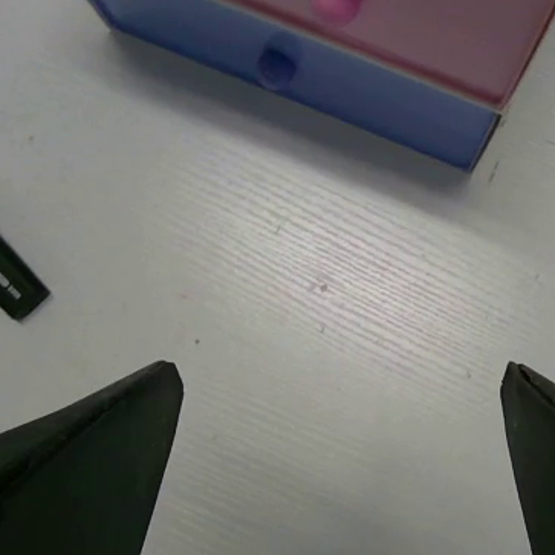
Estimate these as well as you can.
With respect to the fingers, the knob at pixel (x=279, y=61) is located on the left.
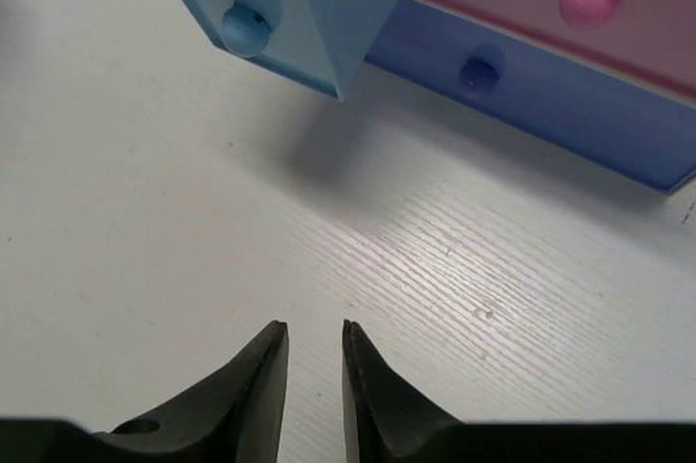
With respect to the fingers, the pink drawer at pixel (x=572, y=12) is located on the right.
